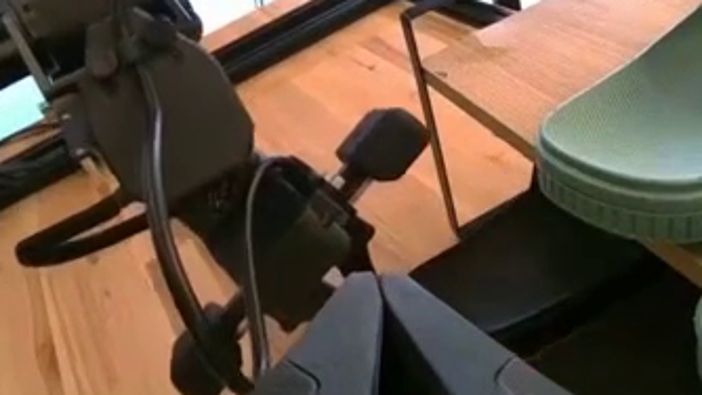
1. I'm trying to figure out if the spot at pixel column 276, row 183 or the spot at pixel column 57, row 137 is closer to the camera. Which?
the spot at pixel column 276, row 183
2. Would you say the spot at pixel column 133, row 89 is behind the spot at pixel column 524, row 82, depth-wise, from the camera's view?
no
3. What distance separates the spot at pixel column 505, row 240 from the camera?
~41.2 cm
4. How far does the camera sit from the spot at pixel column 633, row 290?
~36.9 cm
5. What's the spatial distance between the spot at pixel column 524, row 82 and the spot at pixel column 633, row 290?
~12.7 cm
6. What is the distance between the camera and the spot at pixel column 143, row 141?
~28.9 cm
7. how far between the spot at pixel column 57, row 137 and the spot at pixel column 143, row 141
~51.1 cm
